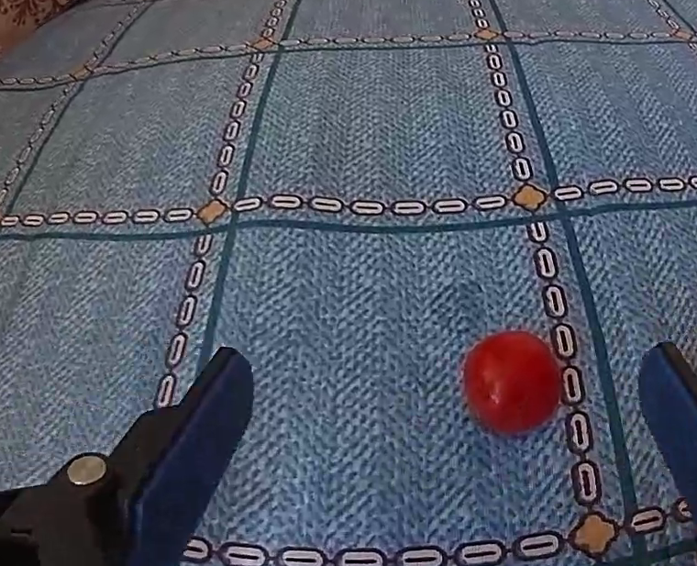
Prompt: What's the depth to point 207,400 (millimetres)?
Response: Approx. 95mm.

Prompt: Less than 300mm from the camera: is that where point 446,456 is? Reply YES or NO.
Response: YES.

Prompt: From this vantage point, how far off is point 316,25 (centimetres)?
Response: Approx. 31.3cm.

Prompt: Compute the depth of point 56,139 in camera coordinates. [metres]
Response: Approx. 0.272m.

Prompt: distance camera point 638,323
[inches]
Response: Approx. 6.7in.

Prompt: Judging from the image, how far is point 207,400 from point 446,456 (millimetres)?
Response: Approx. 86mm.

